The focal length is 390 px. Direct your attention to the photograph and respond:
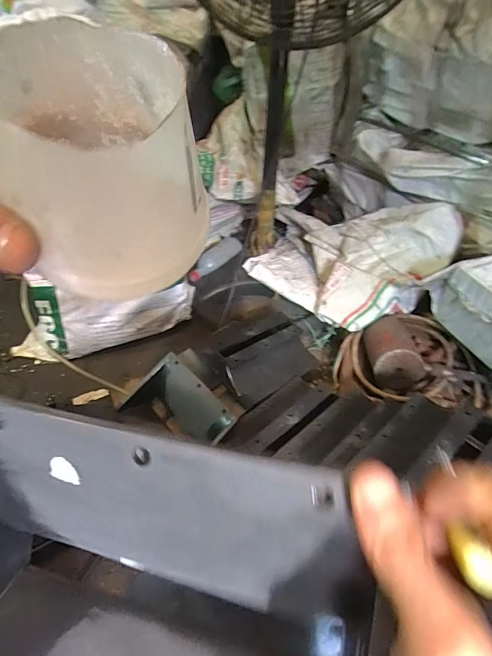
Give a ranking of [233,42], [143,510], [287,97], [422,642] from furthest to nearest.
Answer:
1. [233,42]
2. [287,97]
3. [143,510]
4. [422,642]

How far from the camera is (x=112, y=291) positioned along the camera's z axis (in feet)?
0.518

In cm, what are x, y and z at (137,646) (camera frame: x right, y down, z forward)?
(-6.3, 18.6, 23.0)

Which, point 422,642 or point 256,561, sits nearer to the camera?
point 422,642

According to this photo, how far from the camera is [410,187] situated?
1.094 metres

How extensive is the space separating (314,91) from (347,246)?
49.7 cm

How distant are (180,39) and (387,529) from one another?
1.532 metres

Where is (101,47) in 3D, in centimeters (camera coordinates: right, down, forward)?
(-5.6, -10.8, 15.2)

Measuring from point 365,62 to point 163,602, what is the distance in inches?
51.30

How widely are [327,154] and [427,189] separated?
1.317ft

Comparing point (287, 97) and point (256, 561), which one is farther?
point (287, 97)

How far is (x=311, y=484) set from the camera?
0.168 metres

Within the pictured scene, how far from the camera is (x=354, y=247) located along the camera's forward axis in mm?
1142

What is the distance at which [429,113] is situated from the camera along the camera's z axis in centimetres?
102.1

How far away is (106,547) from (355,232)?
108.4 cm

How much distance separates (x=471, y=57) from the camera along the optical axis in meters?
0.826

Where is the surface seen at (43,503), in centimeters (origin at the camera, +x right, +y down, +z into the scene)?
(-11.2, 9.7, 21.9)

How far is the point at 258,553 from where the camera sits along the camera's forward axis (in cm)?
18.3

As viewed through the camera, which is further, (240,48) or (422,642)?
(240,48)

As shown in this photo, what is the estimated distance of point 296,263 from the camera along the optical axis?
121.6cm

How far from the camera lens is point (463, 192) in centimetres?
103.8

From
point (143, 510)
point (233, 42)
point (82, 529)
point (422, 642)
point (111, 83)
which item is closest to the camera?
point (422, 642)

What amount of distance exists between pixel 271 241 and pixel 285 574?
111.1 centimetres
